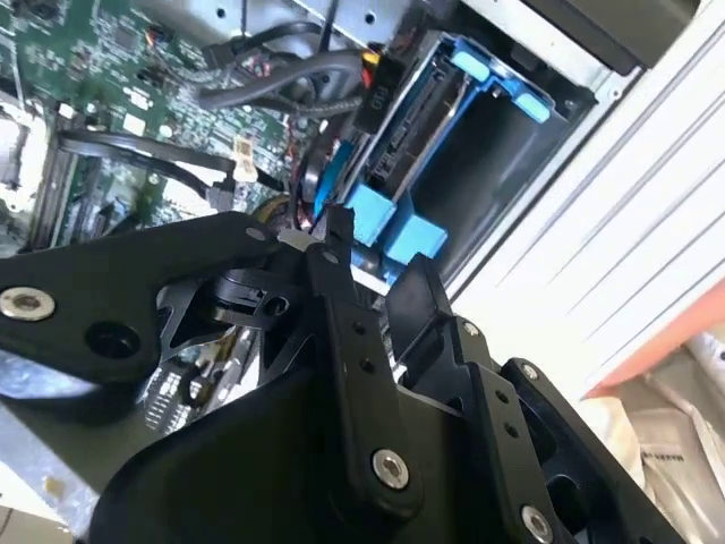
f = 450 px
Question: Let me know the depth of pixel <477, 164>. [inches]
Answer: 10.7 inches

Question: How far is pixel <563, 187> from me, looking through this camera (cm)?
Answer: 36.9 centimetres

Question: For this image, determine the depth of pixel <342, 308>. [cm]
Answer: 9.2 centimetres

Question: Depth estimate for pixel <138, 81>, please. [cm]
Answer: 31.7 centimetres

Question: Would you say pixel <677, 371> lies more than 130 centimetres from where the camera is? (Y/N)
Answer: N

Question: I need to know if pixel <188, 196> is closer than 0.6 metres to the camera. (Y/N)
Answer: Y

